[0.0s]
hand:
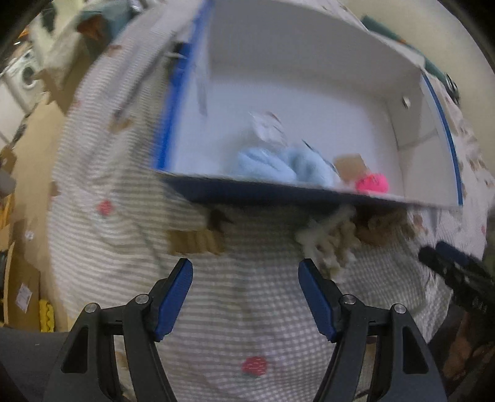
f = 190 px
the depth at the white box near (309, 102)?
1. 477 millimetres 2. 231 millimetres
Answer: 2. 231 millimetres
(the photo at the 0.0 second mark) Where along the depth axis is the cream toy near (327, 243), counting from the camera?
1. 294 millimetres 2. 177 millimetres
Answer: 2. 177 millimetres
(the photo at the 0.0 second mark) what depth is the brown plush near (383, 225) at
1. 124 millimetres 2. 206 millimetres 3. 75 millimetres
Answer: 2. 206 millimetres
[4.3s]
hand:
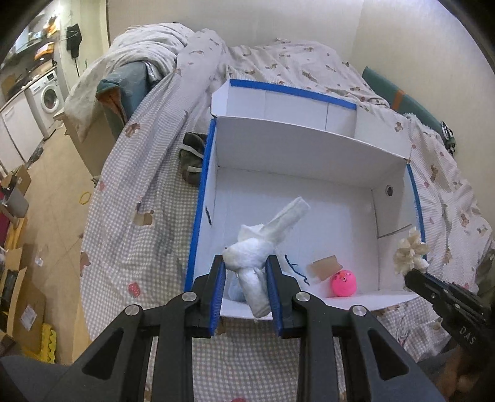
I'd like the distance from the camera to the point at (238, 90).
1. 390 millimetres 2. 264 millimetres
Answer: 1. 390 millimetres
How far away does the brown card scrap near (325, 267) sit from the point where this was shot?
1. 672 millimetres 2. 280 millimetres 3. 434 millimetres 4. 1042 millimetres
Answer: 2. 280 millimetres
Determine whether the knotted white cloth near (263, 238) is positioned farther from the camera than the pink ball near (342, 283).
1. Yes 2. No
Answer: 2. No
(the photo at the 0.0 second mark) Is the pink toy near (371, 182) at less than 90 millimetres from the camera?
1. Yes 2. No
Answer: 2. No
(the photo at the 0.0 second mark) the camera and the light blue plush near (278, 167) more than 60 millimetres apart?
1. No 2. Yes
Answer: 2. Yes
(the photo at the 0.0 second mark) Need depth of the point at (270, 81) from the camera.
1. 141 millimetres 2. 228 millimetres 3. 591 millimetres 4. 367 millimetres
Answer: 2. 228 millimetres
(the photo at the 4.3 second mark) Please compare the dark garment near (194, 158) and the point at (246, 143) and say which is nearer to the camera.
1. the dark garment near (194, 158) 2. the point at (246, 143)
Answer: 2. the point at (246, 143)
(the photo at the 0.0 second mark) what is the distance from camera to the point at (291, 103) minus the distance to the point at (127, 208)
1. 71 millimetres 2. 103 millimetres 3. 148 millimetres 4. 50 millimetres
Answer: 4. 50 millimetres
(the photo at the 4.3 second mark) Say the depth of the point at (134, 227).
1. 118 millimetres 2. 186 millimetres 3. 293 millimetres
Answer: 3. 293 millimetres
